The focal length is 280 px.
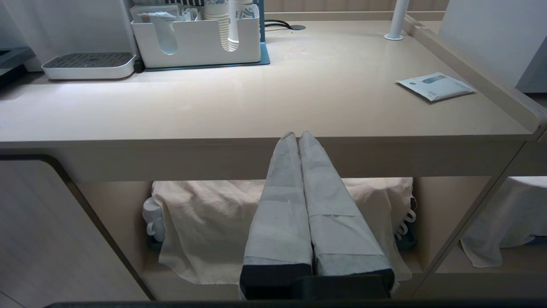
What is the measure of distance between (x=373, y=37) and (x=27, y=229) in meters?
1.01

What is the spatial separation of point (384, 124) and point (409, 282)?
0.59m

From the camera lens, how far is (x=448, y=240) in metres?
0.68

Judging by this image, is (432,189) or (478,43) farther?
(432,189)

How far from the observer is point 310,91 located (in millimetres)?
568

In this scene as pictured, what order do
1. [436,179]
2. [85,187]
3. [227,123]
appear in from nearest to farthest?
1. [227,123]
2. [85,187]
3. [436,179]

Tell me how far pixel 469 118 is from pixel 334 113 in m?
0.24

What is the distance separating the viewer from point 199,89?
57.9 cm

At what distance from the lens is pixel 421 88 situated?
55.9 centimetres

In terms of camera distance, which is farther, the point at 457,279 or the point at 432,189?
the point at 457,279

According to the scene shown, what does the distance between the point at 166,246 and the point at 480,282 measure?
938mm

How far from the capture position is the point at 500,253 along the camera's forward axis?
2.709 feet

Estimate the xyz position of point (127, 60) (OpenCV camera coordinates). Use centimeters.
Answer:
(-33.4, -22.1, 63.3)

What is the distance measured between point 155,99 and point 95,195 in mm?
247

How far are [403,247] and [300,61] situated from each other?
2.005ft

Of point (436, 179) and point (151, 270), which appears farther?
point (151, 270)

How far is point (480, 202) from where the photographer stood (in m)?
0.58

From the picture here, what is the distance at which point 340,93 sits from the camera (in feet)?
1.84

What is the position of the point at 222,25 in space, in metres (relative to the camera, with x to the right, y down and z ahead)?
(-0.115, -0.296, 0.624)

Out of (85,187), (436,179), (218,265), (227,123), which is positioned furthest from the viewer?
(218,265)

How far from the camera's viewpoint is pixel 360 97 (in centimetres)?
55.0

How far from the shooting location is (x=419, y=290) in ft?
2.82

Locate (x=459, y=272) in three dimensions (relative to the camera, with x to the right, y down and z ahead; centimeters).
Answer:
(53.6, 33.1, 79.3)
